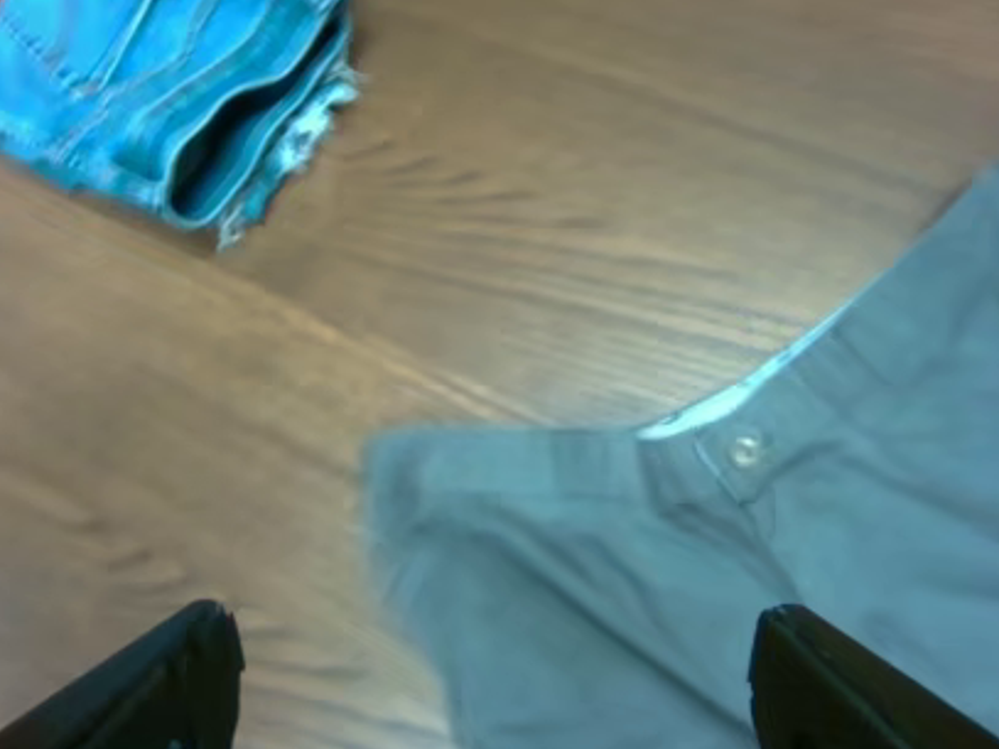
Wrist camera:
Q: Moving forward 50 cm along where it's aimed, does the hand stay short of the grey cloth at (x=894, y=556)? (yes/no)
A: no
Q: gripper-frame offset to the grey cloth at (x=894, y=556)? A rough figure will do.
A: right 20 cm, down 19 cm, forward 25 cm
